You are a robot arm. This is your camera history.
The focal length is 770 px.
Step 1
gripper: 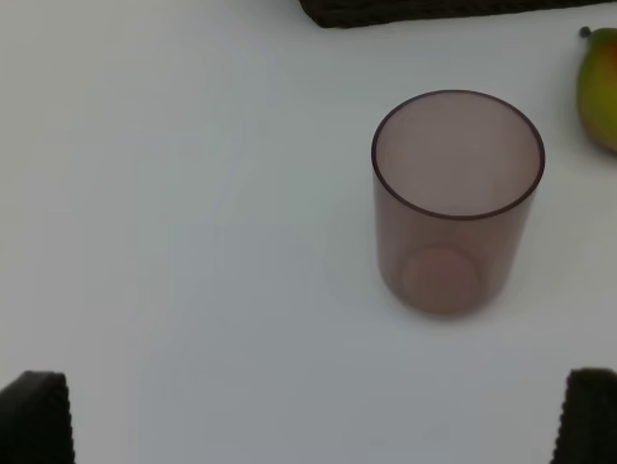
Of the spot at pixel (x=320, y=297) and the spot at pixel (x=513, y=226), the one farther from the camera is the spot at pixel (x=320, y=297).
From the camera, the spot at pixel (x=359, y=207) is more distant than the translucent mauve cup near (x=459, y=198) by 5.7 cm.
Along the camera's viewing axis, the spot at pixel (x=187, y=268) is 38.5 cm out.
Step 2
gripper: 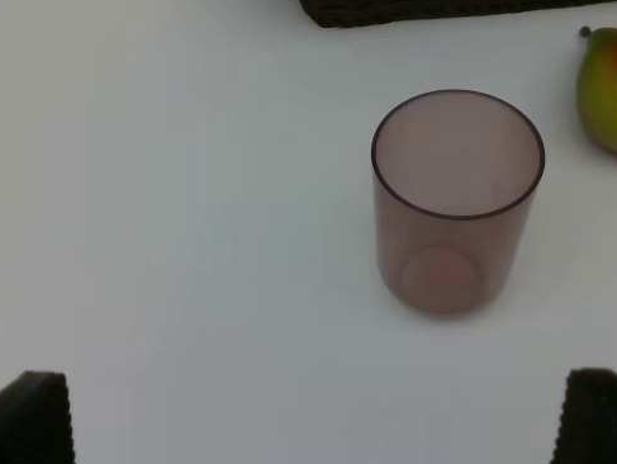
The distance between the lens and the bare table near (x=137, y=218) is 42.8 cm.
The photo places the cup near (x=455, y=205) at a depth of 38.2 cm.
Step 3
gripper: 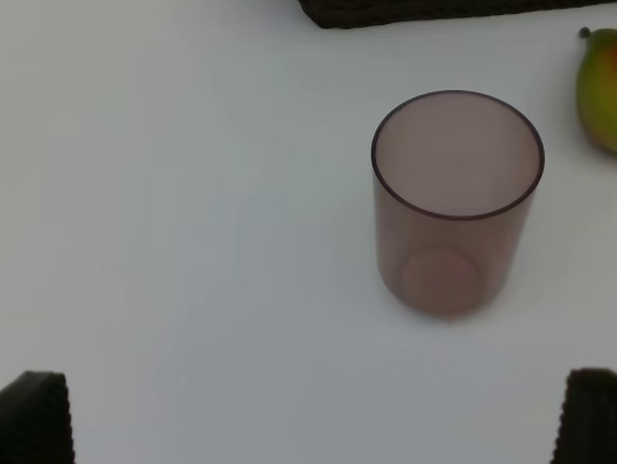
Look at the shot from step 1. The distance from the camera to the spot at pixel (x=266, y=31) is 47.7 cm.
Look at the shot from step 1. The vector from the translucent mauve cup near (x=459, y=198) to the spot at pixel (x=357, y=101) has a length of 12.0 cm.
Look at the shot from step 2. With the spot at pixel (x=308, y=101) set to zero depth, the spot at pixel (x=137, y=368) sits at -9.2 cm.
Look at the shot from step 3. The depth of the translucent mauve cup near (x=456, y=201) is 38.0 cm.
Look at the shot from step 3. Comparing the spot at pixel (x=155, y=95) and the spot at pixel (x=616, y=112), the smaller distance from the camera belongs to the spot at pixel (x=616, y=112).
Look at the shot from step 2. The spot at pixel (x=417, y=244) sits 32.8 cm from the camera.
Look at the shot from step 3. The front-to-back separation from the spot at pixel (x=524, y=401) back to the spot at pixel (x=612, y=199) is 6.1 cm.
